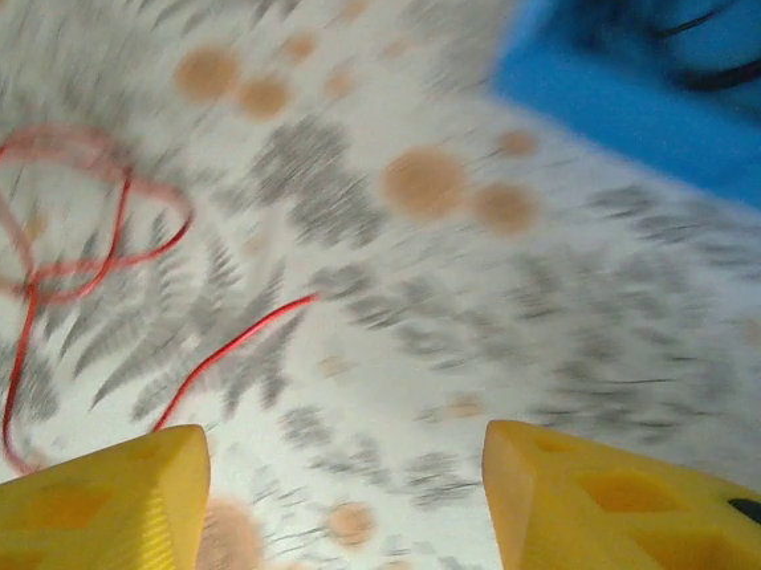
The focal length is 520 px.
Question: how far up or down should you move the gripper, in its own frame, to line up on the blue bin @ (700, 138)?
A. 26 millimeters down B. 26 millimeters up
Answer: B

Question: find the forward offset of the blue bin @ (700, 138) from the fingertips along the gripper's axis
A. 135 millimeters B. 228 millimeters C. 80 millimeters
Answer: A

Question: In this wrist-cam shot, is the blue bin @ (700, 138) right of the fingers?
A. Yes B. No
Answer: A

